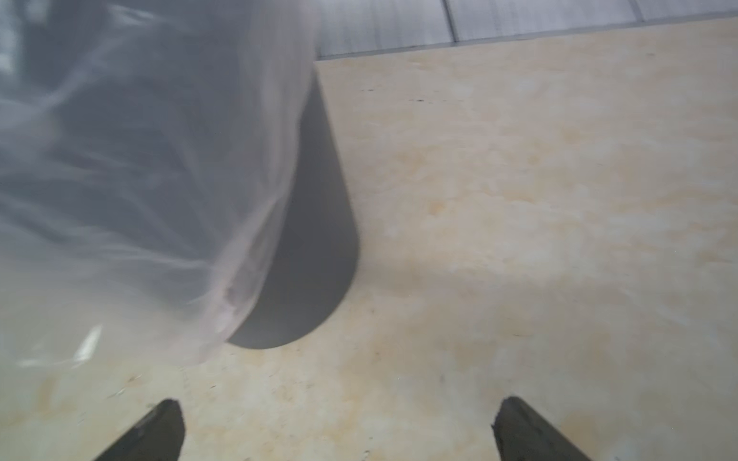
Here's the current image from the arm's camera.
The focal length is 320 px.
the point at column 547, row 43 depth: 45 cm
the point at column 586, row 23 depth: 43 cm
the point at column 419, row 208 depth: 35 cm
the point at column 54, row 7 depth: 7 cm
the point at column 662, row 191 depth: 31 cm
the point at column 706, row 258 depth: 28 cm
